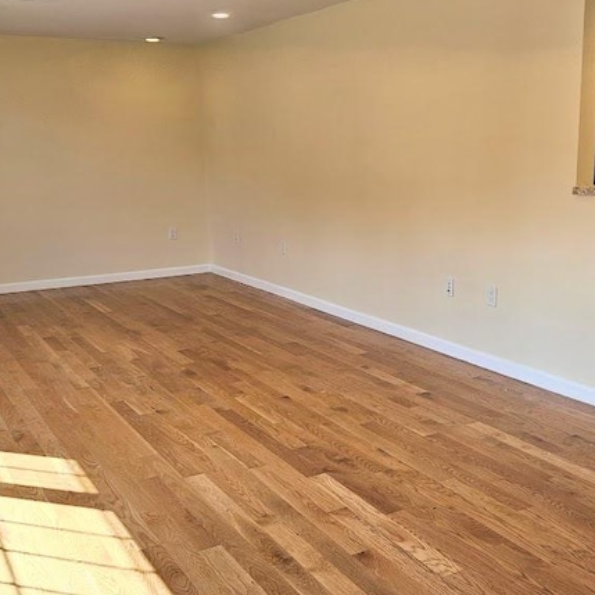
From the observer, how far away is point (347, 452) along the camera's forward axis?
323cm

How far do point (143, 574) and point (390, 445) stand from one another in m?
1.29

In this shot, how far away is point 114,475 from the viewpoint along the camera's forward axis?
10.2 ft

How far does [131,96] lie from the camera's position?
7.22 meters

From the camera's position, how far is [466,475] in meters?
2.96

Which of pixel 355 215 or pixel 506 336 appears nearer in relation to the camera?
pixel 506 336

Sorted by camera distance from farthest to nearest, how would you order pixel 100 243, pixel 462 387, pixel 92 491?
pixel 100 243 → pixel 462 387 → pixel 92 491

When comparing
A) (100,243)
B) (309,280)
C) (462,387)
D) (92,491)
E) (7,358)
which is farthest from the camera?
(100,243)

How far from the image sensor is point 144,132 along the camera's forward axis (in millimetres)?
7346

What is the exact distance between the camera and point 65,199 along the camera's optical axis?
712 cm

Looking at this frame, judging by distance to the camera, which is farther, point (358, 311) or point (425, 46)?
point (358, 311)

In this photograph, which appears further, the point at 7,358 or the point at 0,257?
the point at 0,257

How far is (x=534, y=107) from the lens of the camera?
3.81 metres

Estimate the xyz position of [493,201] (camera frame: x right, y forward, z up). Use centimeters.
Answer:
(112, 415, 55)

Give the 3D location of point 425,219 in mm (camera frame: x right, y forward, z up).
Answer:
(821, 4701, 500)

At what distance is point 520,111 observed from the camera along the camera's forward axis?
12.8 feet

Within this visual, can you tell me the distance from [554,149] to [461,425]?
1.50 meters

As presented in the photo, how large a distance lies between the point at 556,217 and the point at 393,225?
56.2 inches

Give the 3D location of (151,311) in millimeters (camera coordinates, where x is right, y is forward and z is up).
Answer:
(-1179, 6115, -112)

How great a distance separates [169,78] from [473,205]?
416cm

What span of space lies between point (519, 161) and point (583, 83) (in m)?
0.55

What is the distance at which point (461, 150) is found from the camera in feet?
14.2

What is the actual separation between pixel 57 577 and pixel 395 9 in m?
3.82
